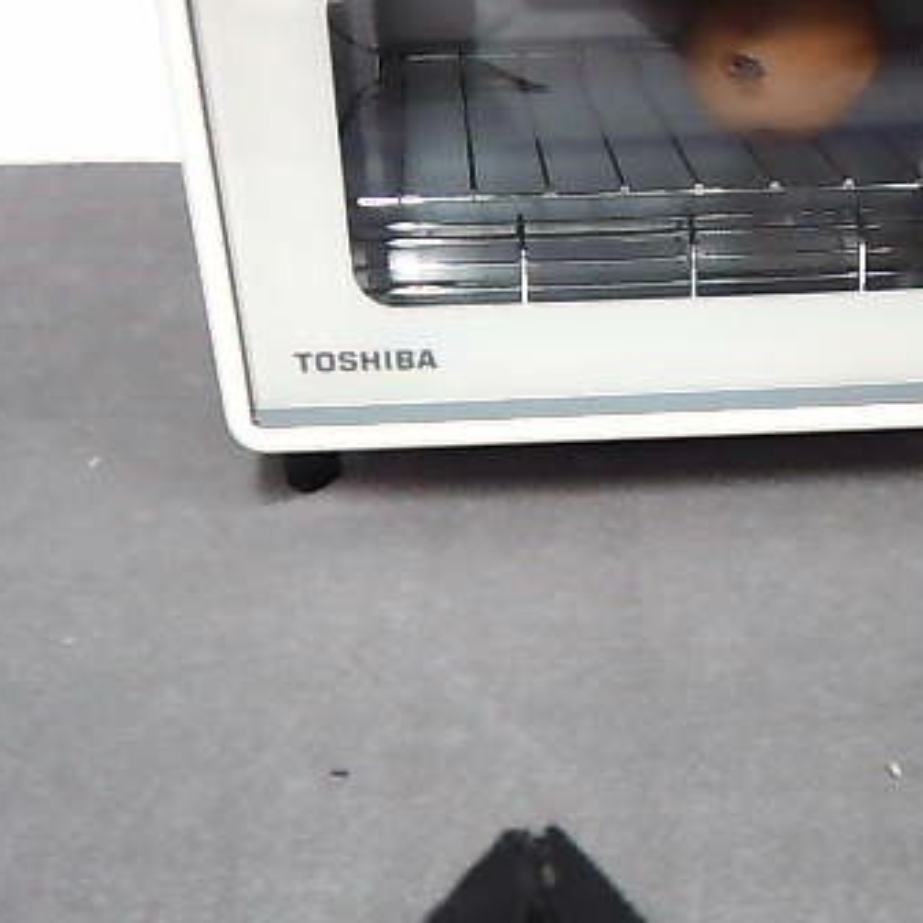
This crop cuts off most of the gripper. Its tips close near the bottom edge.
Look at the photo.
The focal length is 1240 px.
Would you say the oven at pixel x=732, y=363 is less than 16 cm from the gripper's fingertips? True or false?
false
